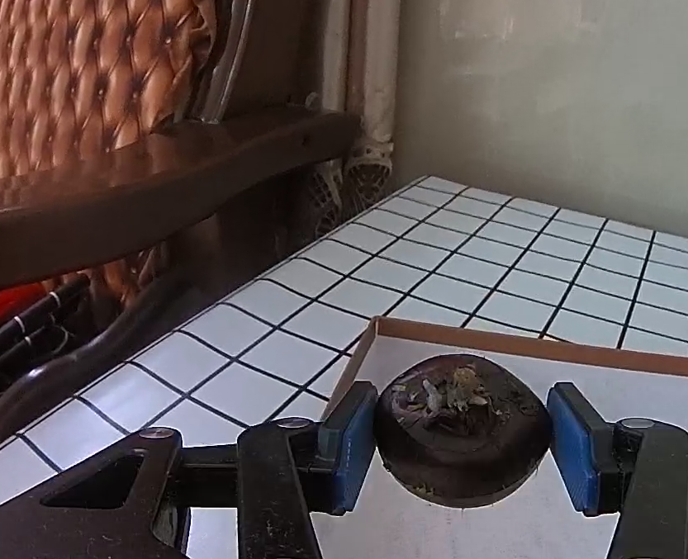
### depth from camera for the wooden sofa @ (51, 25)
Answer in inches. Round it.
24 inches

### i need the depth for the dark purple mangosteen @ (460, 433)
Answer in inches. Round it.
5 inches

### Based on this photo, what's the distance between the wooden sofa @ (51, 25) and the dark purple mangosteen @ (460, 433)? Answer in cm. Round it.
69 centimeters

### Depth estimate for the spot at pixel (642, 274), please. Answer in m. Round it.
0.44 meters

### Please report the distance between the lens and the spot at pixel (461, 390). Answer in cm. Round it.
13 centimeters

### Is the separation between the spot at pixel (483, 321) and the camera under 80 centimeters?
Yes

